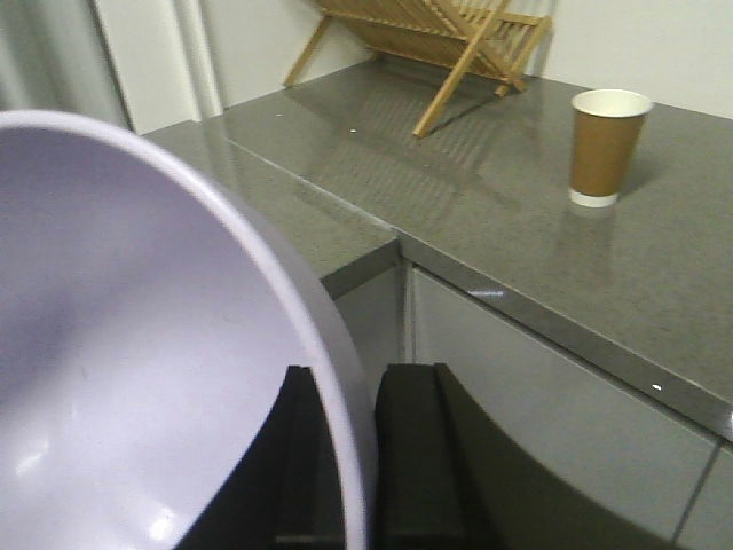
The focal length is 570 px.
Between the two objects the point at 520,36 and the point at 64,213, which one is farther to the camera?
the point at 520,36

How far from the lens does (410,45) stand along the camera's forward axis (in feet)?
3.801

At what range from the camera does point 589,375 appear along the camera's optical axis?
61.3 cm

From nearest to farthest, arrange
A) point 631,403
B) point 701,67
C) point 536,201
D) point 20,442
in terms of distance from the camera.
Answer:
point 20,442
point 631,403
point 536,201
point 701,67

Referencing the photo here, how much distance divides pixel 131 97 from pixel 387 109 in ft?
1.611

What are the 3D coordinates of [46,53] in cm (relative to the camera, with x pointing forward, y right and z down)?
(100.2, -56.3, -35.8)

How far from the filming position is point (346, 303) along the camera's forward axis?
0.738 metres

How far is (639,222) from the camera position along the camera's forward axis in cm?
72.1

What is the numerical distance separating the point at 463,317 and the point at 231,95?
75.8 cm

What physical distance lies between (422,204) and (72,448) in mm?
673

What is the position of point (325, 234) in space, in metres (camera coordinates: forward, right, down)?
(0.766, -0.056, -0.031)

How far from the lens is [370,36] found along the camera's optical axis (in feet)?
4.108

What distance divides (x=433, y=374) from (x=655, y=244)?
2.150 ft

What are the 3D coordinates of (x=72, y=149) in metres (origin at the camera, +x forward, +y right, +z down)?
(0.116, -0.060, -0.022)

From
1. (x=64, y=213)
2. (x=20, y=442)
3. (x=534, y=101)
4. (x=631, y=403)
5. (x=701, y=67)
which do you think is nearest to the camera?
(x=64, y=213)

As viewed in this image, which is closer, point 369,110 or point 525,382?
point 525,382

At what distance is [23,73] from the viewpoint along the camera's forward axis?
97.3 centimetres

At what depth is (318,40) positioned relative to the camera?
4.196 ft

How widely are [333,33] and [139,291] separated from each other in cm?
126.0

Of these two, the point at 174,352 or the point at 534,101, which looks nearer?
the point at 174,352

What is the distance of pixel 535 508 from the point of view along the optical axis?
0.228 ft

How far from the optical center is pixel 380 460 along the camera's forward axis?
0.092m

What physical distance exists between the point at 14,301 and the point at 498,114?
1.000 meters
